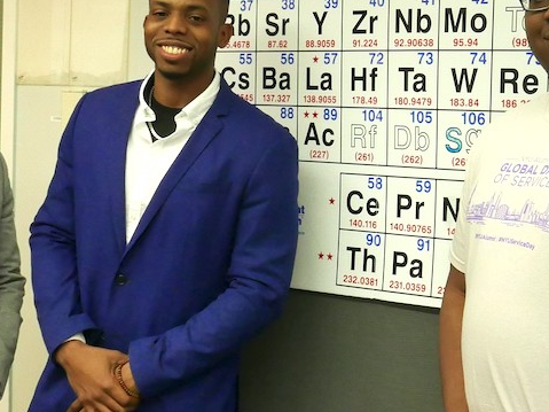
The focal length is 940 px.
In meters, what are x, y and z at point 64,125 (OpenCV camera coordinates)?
(-0.60, -0.24, 2.87)

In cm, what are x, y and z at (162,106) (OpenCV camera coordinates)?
(-25, -23, 218)

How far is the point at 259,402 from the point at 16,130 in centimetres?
117

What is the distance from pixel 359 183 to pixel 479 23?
482mm

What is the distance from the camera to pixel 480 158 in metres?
1.63

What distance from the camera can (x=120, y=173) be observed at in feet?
7.02

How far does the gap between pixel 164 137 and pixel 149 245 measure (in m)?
0.24

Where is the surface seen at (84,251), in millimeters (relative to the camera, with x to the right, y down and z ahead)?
(-413, 100, 2189)

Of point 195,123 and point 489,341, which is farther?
point 195,123

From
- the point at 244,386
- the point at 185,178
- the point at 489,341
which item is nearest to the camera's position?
the point at 489,341

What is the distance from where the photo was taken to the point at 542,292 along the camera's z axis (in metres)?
1.43

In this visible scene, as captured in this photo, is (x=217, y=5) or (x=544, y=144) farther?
(x=217, y=5)

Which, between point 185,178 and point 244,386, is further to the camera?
point 244,386

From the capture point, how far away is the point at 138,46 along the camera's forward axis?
2676 mm

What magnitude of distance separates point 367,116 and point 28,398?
4.73 feet

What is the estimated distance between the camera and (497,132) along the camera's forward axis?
1623 millimetres

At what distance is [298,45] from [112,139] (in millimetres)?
512

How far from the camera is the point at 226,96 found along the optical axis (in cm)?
216

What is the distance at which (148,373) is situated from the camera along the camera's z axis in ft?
6.58

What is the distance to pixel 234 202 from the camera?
2.08m

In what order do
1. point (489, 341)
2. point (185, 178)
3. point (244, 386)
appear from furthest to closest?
point (244, 386)
point (185, 178)
point (489, 341)

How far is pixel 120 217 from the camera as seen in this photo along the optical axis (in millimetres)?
2127

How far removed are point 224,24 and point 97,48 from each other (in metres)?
0.66
